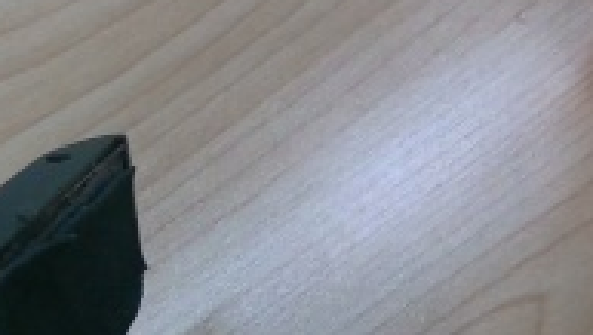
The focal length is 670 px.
Need depth of the spot at pixel (539, 287) from the camera. (in millimetres) Roughly is fine.
132

Need depth of the spot at pixel (41, 262) from the camera. (in millimetres) Roughly is fine.
76

If I'm looking through this camera, how far away is the spot at pixel (176, 278) (millimetres)? Roughly is fine.
136

Is the spot at pixel (573, 149) less than 80 millimetres out from the lens?
no

quick q: the spot at pixel (253, 164) under 60 millimetres from the cam?
no

How far into the scene is the spot at pixel (508, 284), counting from the camera (millimetres)? Roughly is fine.
133

What's the spatial distance between the spot at pixel (508, 284) and the spot at pixel (539, 287) (millimetres)? Roughly is fine.
6

Range to the spot at pixel (164, 106) (millimetres)? Roughly is fine.
156

